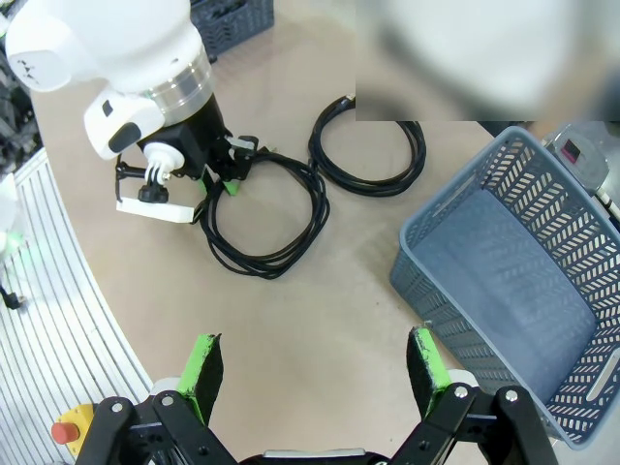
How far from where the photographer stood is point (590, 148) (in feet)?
3.37

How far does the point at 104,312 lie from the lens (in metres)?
0.55

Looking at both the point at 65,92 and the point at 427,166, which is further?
the point at 65,92

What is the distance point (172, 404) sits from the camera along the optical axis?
0.09 m

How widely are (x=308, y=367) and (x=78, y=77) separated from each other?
36.9 cm

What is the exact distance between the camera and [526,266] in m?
0.41

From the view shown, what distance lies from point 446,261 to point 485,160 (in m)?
0.14

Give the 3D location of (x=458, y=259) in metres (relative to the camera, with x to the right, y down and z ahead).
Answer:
(0.188, 0.025, 0.417)

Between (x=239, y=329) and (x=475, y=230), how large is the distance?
0.33 m

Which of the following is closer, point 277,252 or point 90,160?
point 277,252

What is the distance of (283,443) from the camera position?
0.35 meters

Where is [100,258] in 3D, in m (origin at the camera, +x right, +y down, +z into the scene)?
(-0.300, 0.027, 0.438)

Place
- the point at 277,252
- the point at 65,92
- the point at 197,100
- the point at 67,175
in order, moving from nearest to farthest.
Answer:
the point at 197,100
the point at 277,252
the point at 67,175
the point at 65,92

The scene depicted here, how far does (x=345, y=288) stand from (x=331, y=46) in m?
0.44

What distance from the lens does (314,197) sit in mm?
448

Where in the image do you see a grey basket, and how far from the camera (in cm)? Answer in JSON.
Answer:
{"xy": [513, 290], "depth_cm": 39.9}

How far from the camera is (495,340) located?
37.9cm

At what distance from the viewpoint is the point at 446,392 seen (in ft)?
0.29
